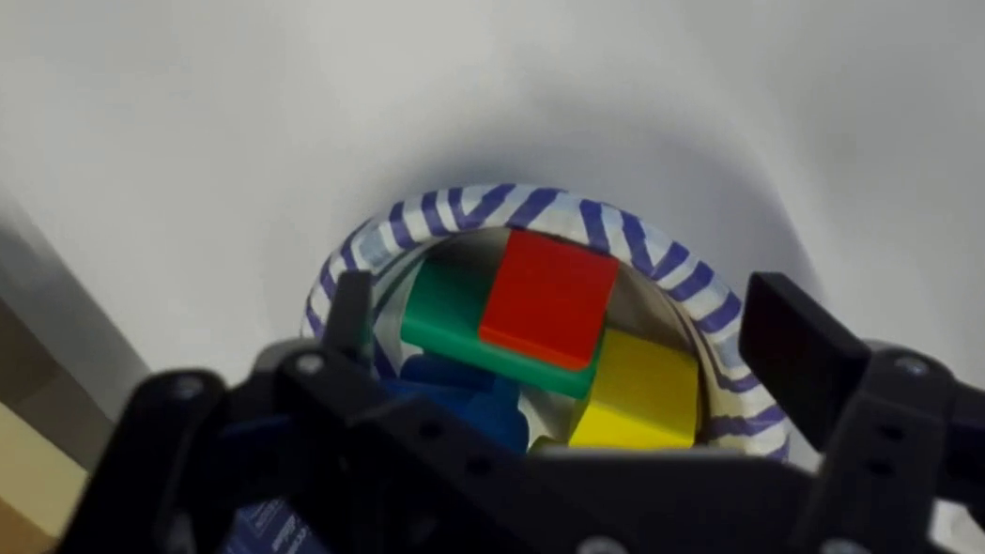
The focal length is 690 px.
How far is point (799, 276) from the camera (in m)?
0.207
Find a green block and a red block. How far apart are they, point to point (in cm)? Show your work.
Green block: pixel (447, 299), depth ~ 21.7 cm
Red block: pixel (547, 301), depth ~ 19.2 cm
Difference in the image plane ~ 2.7 cm
Depth difference = 21.7 - 19.2 = 2.5 cm
Straight-line distance = sqrt(difference in the image plane**2 + depth difference**2) = sqrt(2.7**2 + 2.5**2) = 3.7 cm
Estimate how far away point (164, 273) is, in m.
0.286
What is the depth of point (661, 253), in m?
0.175
